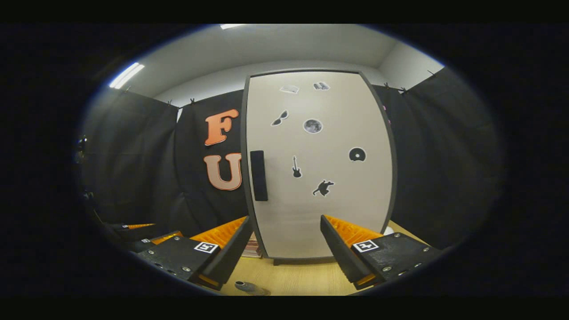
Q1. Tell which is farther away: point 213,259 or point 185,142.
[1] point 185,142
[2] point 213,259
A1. [1]

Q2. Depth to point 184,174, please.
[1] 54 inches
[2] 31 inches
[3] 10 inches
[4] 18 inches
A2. [2]

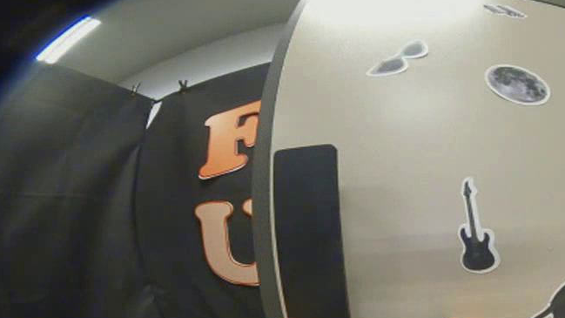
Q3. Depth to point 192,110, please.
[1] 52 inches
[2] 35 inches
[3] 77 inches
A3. [2]

